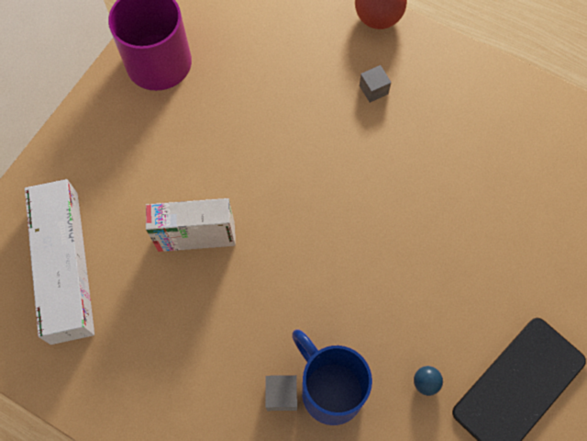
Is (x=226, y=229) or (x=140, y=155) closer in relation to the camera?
(x=226, y=229)

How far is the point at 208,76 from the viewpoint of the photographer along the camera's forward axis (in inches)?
35.72

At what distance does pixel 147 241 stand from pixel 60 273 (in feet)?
0.347

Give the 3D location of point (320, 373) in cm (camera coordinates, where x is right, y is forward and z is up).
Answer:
(2.9, 76.6, -16.5)

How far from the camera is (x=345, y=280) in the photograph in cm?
80.8

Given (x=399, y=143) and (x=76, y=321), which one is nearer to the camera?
(x=76, y=321)

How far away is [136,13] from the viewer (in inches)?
34.54

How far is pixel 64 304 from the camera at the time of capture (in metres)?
0.756

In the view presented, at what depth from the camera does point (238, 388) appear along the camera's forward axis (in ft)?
2.509

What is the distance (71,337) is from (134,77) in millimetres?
328

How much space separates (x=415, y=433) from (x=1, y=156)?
3.263 ft

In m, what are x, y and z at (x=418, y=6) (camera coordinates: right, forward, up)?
(0.312, 1.771, 0.531)

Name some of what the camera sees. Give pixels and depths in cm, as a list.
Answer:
- box (58,263): 77.3 cm

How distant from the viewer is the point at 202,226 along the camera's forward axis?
758 millimetres

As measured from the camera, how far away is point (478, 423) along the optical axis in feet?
2.435

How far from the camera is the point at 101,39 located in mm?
1487

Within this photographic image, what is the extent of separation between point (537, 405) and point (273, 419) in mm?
279
